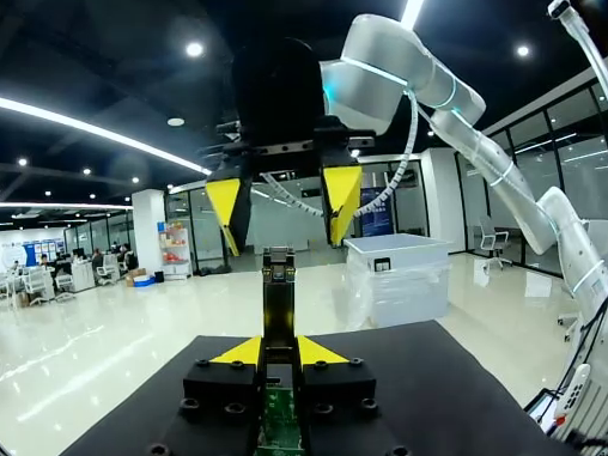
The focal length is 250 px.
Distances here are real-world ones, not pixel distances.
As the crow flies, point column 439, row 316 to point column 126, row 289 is 6.18m.
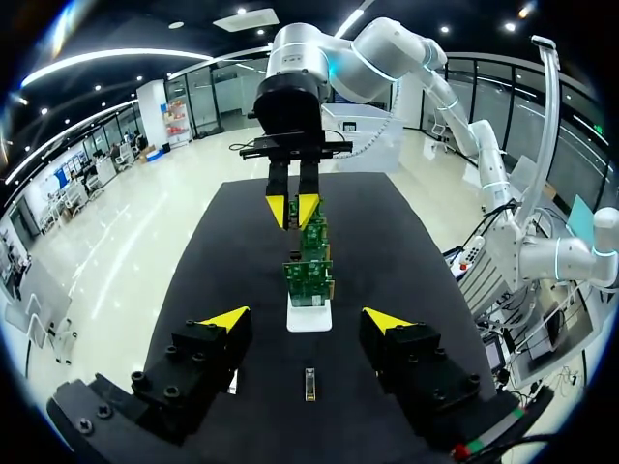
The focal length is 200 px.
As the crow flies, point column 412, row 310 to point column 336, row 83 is 0.43m.
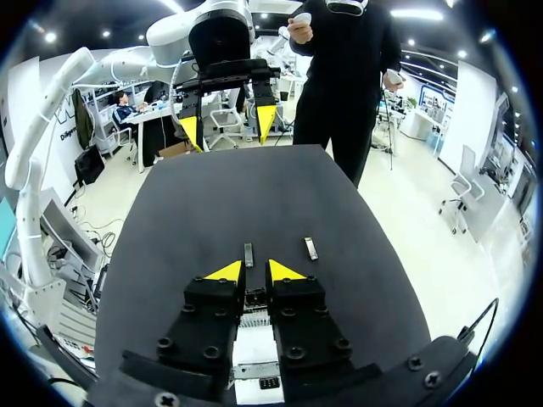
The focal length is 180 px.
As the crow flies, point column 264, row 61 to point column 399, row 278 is 0.44m.
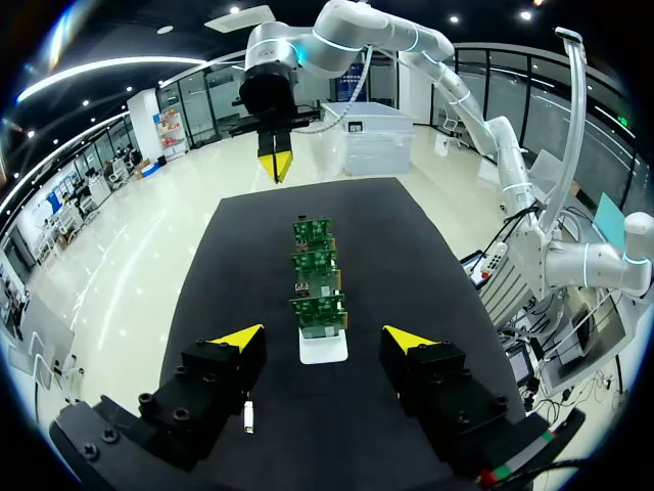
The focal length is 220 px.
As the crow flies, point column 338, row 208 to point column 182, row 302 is 0.51m.
